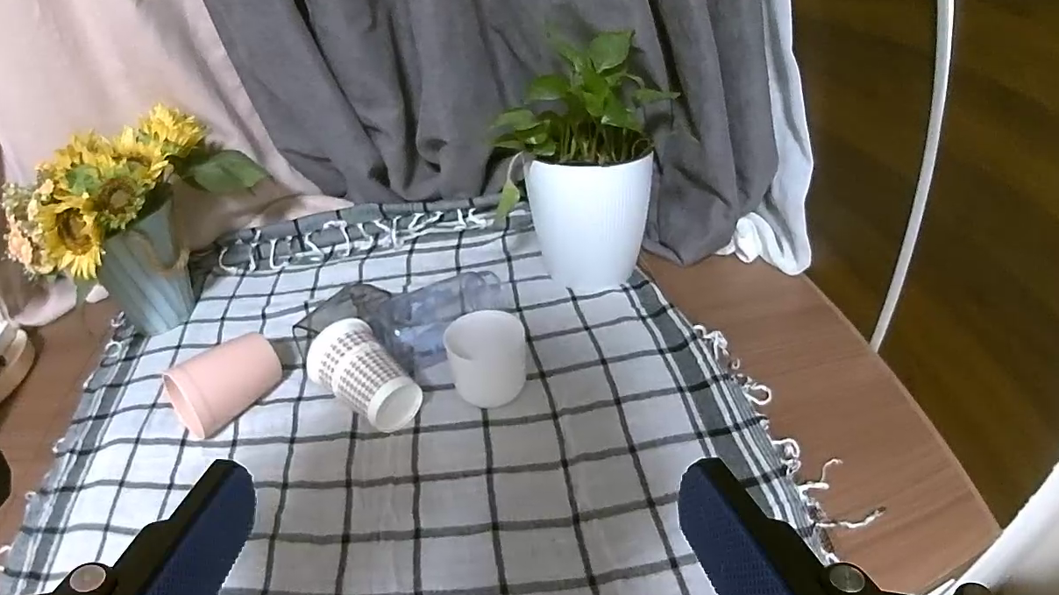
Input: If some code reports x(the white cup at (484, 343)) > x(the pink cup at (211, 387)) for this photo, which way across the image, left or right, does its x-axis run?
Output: Right.
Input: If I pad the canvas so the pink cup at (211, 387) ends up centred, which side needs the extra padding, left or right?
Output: Left.
